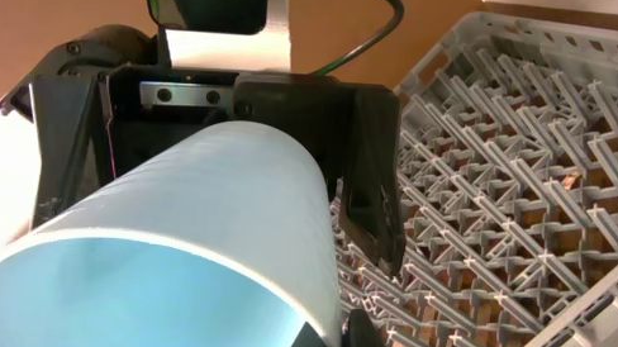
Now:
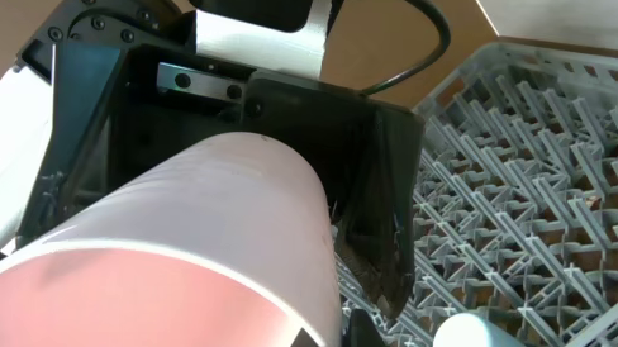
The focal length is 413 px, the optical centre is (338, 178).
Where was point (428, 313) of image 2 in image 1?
[415, 296]
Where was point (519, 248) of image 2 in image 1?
[502, 229]
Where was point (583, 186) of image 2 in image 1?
[564, 163]
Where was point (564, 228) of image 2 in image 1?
[545, 207]
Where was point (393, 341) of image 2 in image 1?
[382, 325]
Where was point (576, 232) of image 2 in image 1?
[558, 210]
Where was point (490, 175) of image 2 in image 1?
[474, 153]
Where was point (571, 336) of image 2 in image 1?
[551, 317]
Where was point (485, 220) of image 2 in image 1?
[469, 201]
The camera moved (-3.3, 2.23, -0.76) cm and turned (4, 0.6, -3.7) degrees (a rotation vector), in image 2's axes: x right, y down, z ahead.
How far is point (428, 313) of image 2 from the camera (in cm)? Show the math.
Match in image 1: (415, 296)
Lens distortion: small
With the camera's turn undone = (415, 296) rotated by (-4, -0.6, 3.7) degrees = (403, 332)
Shift in x = 403 - 428 = -25 px
Pixels from centre = 403 - 338 = 65 px
Depth = (focal length · move right - pixels from centre · move ahead) / shift = (413 · (-3.3) - 65 · (-0.76)) / (-25) = (-1362.9 - (-49.4)) / (-25) = -1313.5 / (-25) = 52.5 cm
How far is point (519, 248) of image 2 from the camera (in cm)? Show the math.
Match in image 1: (502, 229)
Lens distortion: small
With the camera's turn undone = (502, 229) rotated by (-4, -0.6, 3.7) degrees = (494, 269)
Shift in x = 494 - 519 = -25 px
Pixels from centre = 494 - 338 = 156 px
Depth = (focal length · move right - pixels from centre · move ahead) / shift = (413 · (-3.3) - 156 · (-0.76)) / (-25) = (-1362.9 - (-118.56)) / (-25) = -1244.34 / (-25) = 49.8 cm
